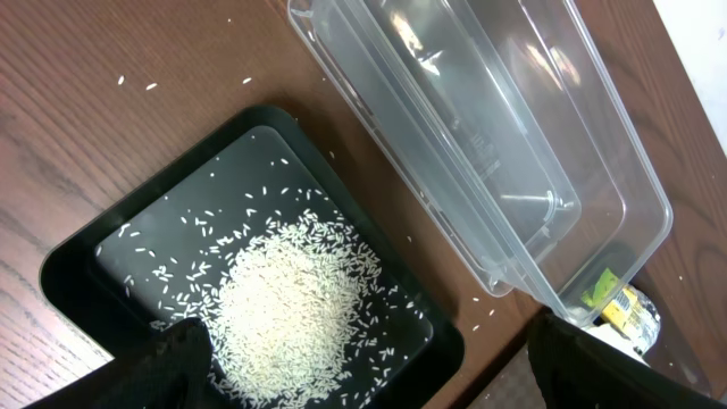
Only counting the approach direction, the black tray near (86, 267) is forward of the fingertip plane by 5 inches.
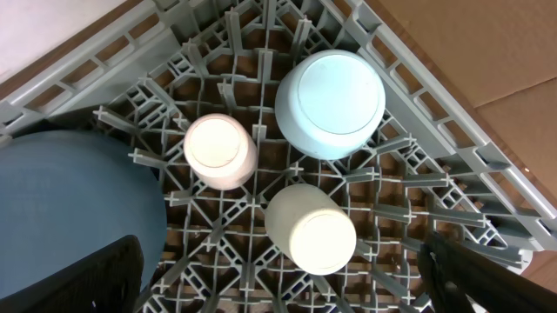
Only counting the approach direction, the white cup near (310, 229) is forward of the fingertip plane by 4 inches.
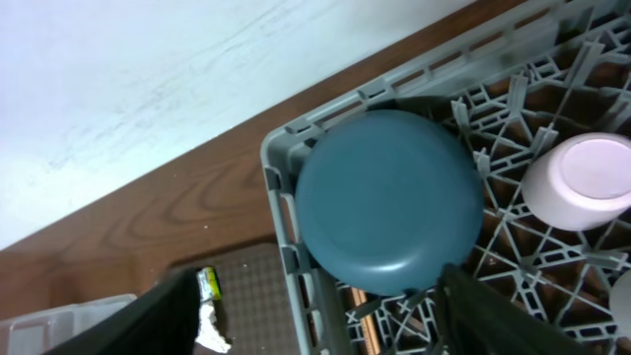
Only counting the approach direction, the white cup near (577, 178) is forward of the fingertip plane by 5 inches.
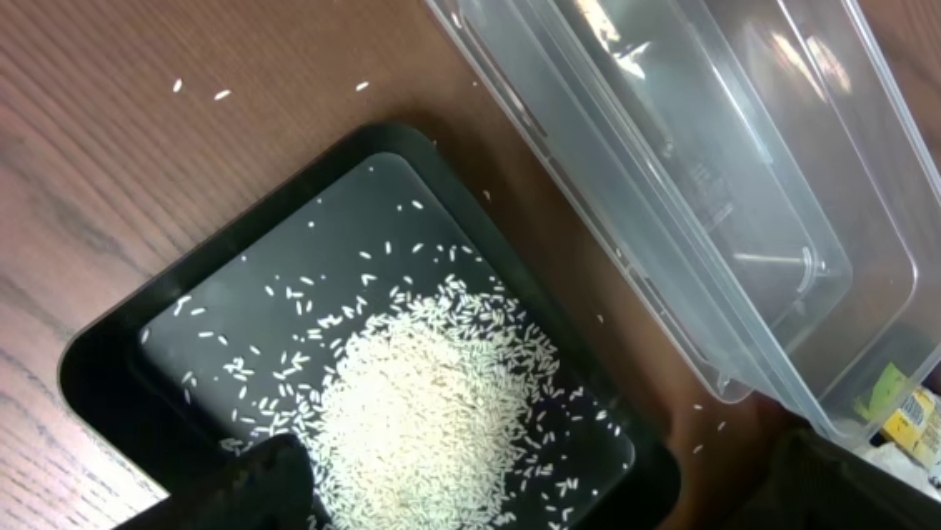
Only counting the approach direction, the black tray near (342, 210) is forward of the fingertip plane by 8 inches.
